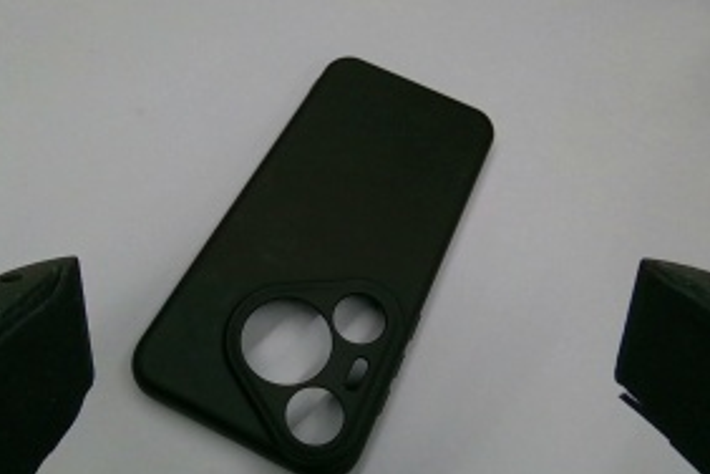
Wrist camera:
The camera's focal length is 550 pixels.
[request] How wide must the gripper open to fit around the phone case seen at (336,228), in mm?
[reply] Maybe 75 mm.
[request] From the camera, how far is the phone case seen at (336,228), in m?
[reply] I'd say 0.198 m.
